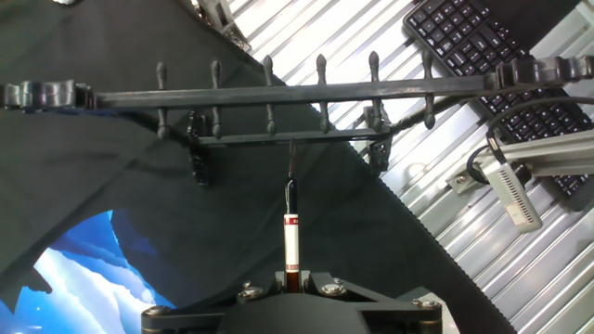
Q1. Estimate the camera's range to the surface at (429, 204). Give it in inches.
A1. 24.5

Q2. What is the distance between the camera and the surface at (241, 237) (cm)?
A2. 60.7

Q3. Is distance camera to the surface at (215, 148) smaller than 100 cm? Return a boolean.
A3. true

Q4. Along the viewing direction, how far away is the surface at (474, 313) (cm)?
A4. 61.1

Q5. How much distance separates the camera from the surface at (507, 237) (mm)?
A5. 623

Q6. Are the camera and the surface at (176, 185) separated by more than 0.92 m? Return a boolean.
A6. false

